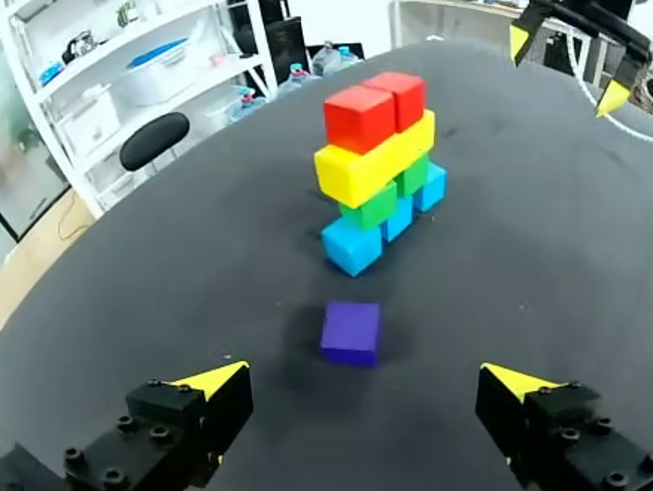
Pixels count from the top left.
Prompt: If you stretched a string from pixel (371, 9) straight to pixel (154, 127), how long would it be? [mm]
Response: ~2161 mm

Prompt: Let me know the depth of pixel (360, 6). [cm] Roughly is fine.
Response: ~205 cm

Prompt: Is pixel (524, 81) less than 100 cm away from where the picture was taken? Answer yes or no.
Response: yes

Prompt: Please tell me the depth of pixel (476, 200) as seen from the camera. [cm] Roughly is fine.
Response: ~26 cm

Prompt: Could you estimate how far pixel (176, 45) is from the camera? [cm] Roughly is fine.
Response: ~111 cm

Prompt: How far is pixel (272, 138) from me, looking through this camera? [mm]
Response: ~394 mm

